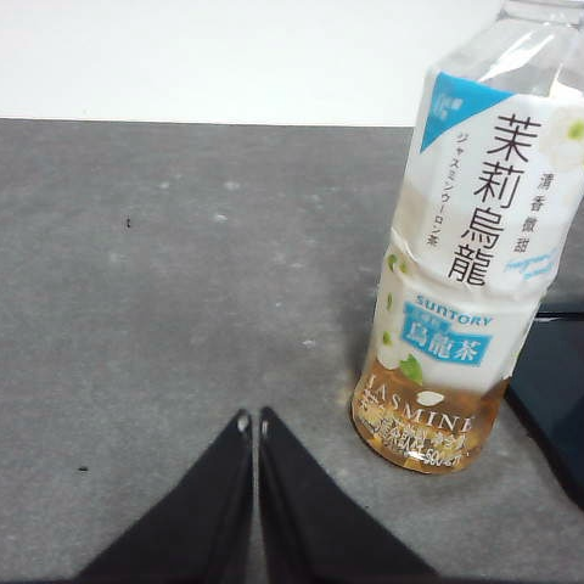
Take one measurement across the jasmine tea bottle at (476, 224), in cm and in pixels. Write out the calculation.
Physical size ≈ 6.1 cm
Opposite edges: (399, 196), (560, 255)
Size in the image = sqrt((560 - 399)^2 + (255 - 196)^2) = 171 px
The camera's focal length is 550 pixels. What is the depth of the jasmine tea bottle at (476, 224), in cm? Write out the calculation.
Distance from the camera = focal length * physical size / size in the image = 550 * 6.1 / 171 = 19.6 cm
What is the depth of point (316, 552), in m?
0.070
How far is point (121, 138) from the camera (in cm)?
62.2
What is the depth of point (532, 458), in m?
0.271
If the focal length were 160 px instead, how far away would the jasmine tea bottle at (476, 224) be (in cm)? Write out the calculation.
Distance from the camera = focal length * physical size / size in the image = 160 * 6.1 / 171 = 5.7 cm
